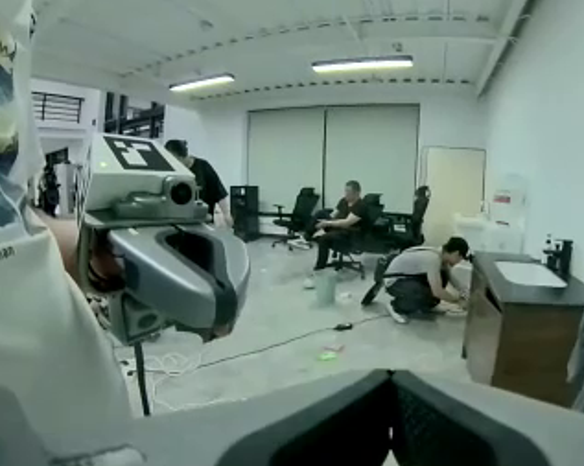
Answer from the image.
- Find the distance between the spot at pixel [282, 297] and the camera. Report lengths in metres. Return JSON.
- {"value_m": 2.85}
- Find the distance between the spot at pixel [275, 253] and the camera. Report lengths in metres. Return JSON.
- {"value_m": 4.50}
- Find the distance between the spot at pixel [479, 126] and the camera. Report lengths in metres. Return JSON.
- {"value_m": 3.36}
